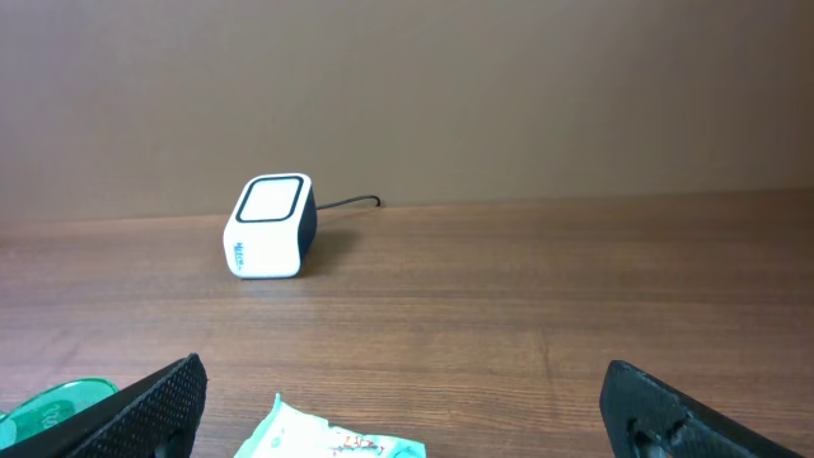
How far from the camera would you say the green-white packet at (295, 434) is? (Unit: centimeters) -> 25.7
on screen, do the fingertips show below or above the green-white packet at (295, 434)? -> above
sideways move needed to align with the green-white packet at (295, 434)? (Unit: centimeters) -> 6.8 to the left
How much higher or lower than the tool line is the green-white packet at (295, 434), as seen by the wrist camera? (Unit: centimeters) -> 15.3 down
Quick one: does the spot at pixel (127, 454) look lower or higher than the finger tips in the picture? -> lower
